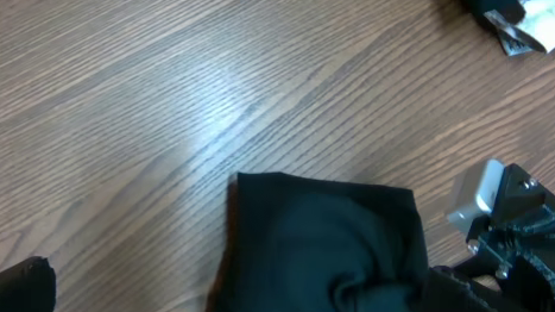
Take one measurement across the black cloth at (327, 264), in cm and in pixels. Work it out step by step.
Real size ≈ 16.9 cm
Edge pixels: (228, 264), (427, 264)
Apparent size = 427 − 228 = 199 px
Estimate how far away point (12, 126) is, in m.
0.334
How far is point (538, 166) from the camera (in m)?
0.407
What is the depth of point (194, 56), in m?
0.361
